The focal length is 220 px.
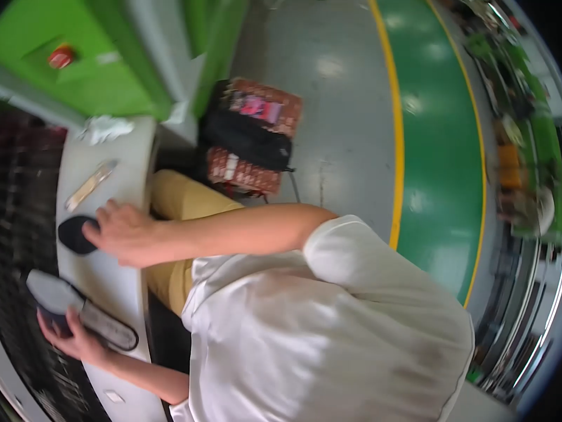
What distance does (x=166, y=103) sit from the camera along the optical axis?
1.114 feet

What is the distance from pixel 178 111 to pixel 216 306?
0.383 m

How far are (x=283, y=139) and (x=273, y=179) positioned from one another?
0.122 m

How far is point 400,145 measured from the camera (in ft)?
4.239

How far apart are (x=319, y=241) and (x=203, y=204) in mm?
352

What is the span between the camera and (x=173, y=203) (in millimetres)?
506

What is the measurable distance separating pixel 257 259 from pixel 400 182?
1284mm

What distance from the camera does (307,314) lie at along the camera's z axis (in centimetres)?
20.9

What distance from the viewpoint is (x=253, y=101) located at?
56.5 centimetres

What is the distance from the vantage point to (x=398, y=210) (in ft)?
4.293

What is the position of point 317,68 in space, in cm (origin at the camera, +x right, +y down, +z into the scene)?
(25.4, -91.0, 115.1)

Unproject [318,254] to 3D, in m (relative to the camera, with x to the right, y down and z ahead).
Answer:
(0.049, 0.057, 0.276)

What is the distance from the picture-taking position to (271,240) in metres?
0.309

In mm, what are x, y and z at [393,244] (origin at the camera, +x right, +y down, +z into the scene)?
(756, 216, 1282)

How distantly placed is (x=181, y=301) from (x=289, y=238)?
35.4 centimetres

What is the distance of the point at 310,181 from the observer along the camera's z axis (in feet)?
3.963

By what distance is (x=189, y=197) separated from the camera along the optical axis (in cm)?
51.7

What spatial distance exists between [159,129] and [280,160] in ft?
1.119
